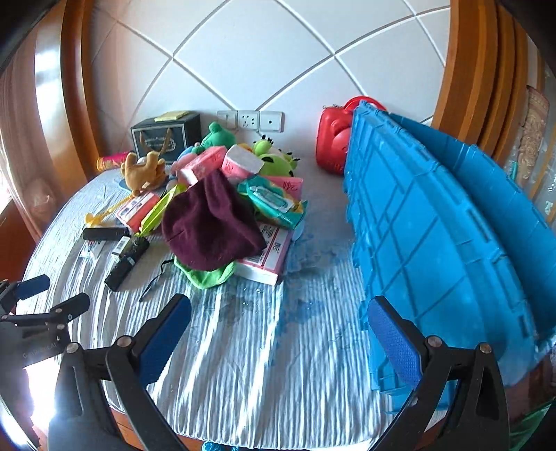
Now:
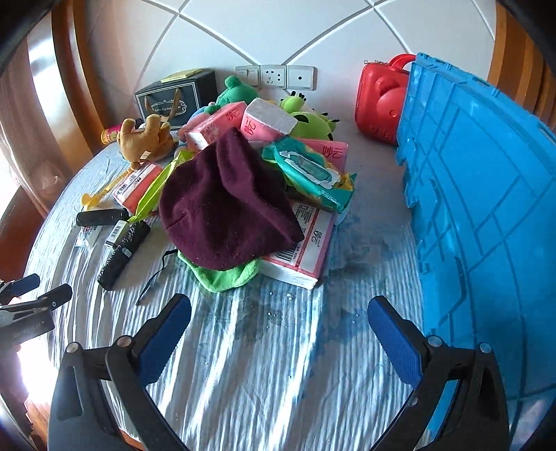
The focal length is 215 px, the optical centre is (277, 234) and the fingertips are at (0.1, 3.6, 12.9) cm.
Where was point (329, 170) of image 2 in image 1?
[286, 199]
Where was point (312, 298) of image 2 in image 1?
[275, 291]
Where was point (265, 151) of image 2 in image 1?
[239, 186]
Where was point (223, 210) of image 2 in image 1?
[210, 228]
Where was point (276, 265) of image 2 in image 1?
[247, 266]
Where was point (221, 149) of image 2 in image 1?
[208, 184]
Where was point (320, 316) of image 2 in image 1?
[281, 303]
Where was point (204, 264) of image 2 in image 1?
[196, 266]
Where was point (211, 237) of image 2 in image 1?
[202, 246]
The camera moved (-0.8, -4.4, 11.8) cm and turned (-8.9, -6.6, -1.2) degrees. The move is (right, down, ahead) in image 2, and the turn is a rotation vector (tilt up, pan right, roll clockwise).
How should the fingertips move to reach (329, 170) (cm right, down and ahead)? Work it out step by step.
Match in image 1: (286, 199)
Lens distortion: too large to triangulate
Depth ≈ 31.7 cm
Right of the camera ≈ 8.2 cm
Down from the camera ≈ -10.1 cm
From the fingertips = (right, down, depth) - fingertips = (8.2, -10.1, 31.7) - (0.1, 3.6, 12.9) = (8.1, -13.7, 18.8) cm
Between the fingers? no
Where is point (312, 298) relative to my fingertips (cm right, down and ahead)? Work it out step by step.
Match in image 1: (275, 291)
Lens distortion: small
Without the rotation = (275, 291) rotated by (8.9, 6.6, 1.2) degrees = (299, 257)
Parallax in y = 257 - 298 = -41 px
Pixels from centre = 257 - 234 = 23 px
Depth = (focal length * move down - pixels from centre * move ahead) / parallax = (215 * (-4.4) - 23 * 11.8) / (-41) = (-946 - 271.4) / (-41) = -1217.4 / (-41) = 29.7 cm
Right of the camera ≈ 5.0 cm
Down from the camera ≈ 9.2 cm
From the fingertips = (right, down, depth) - fingertips = (5.0, 9.2, 29.7) - (0.1, 3.6, 12.9) = (4.9, 5.6, 16.8) cm
Between the fingers? no
